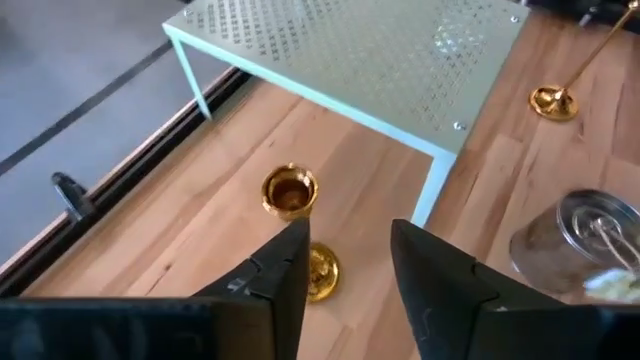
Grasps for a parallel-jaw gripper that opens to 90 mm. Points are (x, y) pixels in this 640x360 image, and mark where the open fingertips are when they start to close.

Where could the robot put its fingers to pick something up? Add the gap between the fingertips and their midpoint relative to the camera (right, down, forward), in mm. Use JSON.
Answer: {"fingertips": [[567, 70], [585, 82]], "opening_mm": 28, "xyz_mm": [343, -144, 431]}

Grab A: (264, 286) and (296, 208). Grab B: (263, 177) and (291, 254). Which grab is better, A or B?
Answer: B

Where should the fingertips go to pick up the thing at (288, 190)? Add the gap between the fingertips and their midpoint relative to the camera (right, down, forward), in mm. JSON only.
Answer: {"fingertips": [[251, 216], [333, 200]], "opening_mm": 54, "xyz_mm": [-19, 16, 211]}

